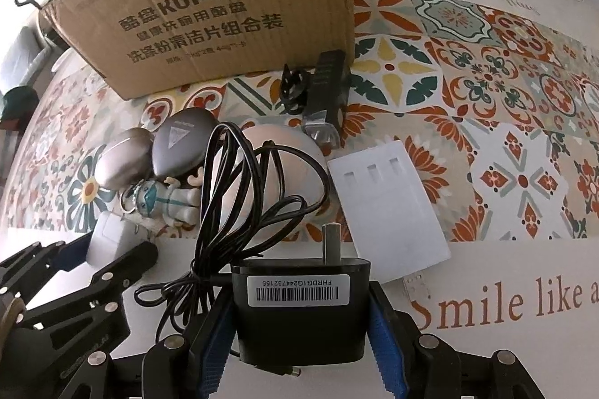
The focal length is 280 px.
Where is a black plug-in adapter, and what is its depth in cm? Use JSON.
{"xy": [302, 311], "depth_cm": 9.5}
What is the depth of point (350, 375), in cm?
13.5
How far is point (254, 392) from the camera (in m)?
0.140
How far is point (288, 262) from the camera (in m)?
0.107
